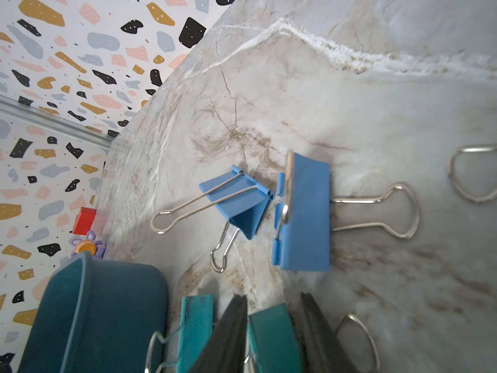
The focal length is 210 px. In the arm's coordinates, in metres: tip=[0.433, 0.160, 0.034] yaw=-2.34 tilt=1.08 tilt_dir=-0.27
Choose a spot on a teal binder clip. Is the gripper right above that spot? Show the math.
Teal binder clip: at (274, 352)
Spot straight below the gripper: (290, 303)
Error right in the image ≈ -0.002 m
Error up in the image ≈ -0.018 m
Image right, in the arm's axes = (cos(yaw), sin(yaw)) = (cos(-2.34), sin(-2.34)) = (-0.696, -0.718)
Image up, in the arm's axes = (-sin(yaw), cos(yaw)) = (0.718, -0.696)
Move = error right * image right + error up * image up = -0.002 * (-0.696, -0.718) + (-0.018) * (0.718, -0.696) = (-0.012, 0.014) m
Goal = tip + move = (0.433, 0.160) + (-0.012, 0.014) = (0.421, 0.174) m
Length of the move = sqrt((-0.012)^2 + 0.014^2) = 0.018 m
Lined up (within 0.02 m)? 0.018 < 0.02, so yes
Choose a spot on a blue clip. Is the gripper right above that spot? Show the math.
Blue clip: at (303, 235)
Spot straight below the gripper: (290, 303)
Error right in the image ≈ 0.019 m
Error up in the image ≈ 0.027 m
Image right, in the arm's axes = (cos(yaw), sin(yaw)) = (cos(-2.34), sin(-2.34)) = (-0.696, -0.718)
Image up, in the arm's axes = (-sin(yaw), cos(yaw)) = (0.718, -0.696)
Move = error right * image right + error up * image up = 0.019 * (-0.696, -0.718) + 0.027 * (0.718, -0.696) = (0.006, -0.032) m
Goal = tip + move = (0.433, 0.160) + (0.006, -0.032) = (0.439, 0.128) m
Length of the move = sqrt(0.006^2 + (-0.032)^2) = 0.033 m
Lined up (within 0.02 m)? 0.033 >= 0.02, so no
